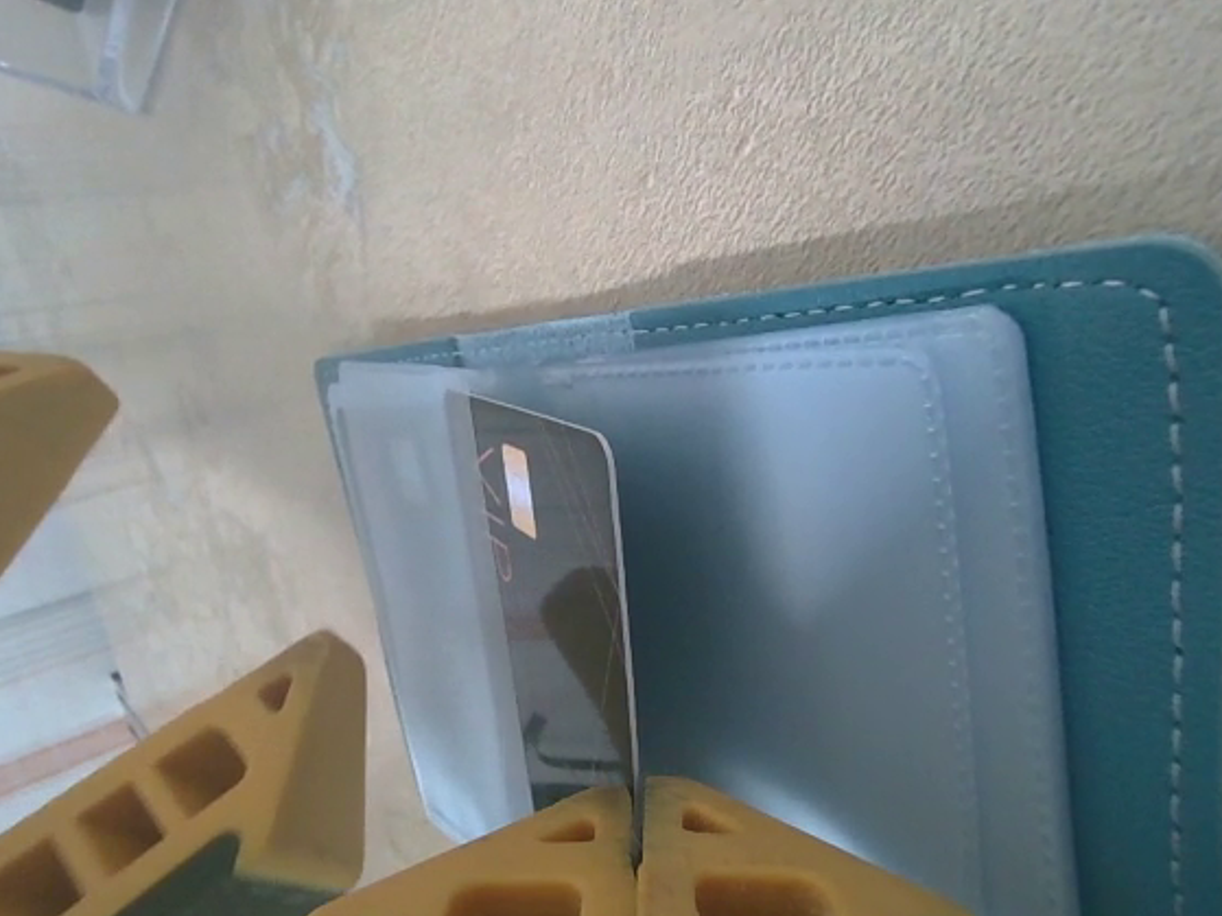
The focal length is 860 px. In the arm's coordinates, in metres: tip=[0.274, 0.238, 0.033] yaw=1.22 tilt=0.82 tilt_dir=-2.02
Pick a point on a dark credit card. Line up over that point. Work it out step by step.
Dark credit card: at (569, 630)
Spot straight below the gripper: (750, 754)
Offset right in the image ≈ -0.025 m
Offset up in the image ≈ 0.010 m
Image right, in the arm's axes = (cos(yaw), sin(yaw)) = (cos(1.22), sin(1.22)) = (0.344, 0.939)
Image up, in the arm's axes = (-sin(yaw), cos(yaw)) = (-0.939, 0.344)
Move = offset right × image right + offset up × image up = -0.025 × (0.344, 0.939) + 0.010 × (-0.939, 0.344) = (-0.018, -0.020) m
Goal = tip + move = (0.274, 0.238) + (-0.018, -0.020) = (0.256, 0.218) m
Distance to move = √((-0.018)² + (-0.020)²) = 0.027 m
Lined up to begin with (within 0.02 m)? 0.027 ≥ 0.02, so no
